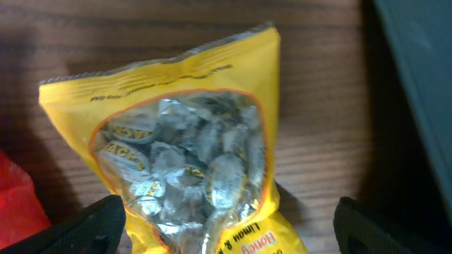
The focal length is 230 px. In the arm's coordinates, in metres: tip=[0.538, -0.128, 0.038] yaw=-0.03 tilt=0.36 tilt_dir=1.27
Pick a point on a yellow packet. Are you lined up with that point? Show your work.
Yellow packet: pixel (165, 121)
Where the gripper would land: (223, 201)
Offset right in the image: about -0.026 m
Offset up in the image: about 0.035 m
Image right, in the arm's axes = (cos(yaw), sin(yaw)) = (cos(-0.03), sin(-0.03)) = (1.000, -0.030)
Image up, in the arm's axes = (-sin(yaw), cos(yaw)) = (0.030, 1.000)
Move = offset right * image right + offset up * image up = -0.026 * (1.000, -0.030) + 0.035 * (0.030, 1.000) = (-0.025, 0.036) m
Goal = tip + move = (0.538, -0.128) + (-0.025, 0.036) = (0.513, -0.092) m
Distance to move = sqrt((-0.025)^2 + 0.036^2) = 0.044 m
Lined up (within 0.02 m)? 0.044 >= 0.02, so no
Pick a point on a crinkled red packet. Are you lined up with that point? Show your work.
Crinkled red packet: pixel (24, 219)
Where the gripper would land: (223, 201)
Offset right in the image: about -0.092 m
Offset up in the image: about -0.011 m
Image right, in the arm's axes = (cos(yaw), sin(yaw)) = (cos(-0.03), sin(-0.03)) = (1.000, -0.030)
Image up, in the arm's axes = (-sin(yaw), cos(yaw)) = (0.030, 1.000)
Move = offset right * image right + offset up * image up = -0.092 * (1.000, -0.030) + (-0.011) * (0.030, 1.000) = (-0.092, -0.008) m
Goal = tip + move = (0.538, -0.128) + (-0.092, -0.008) = (0.446, -0.136) m
Distance to move = sqrt((-0.092)^2 + (-0.008)^2) = 0.092 m
Lined up (within 0.02 m)? 0.092 >= 0.02, so no
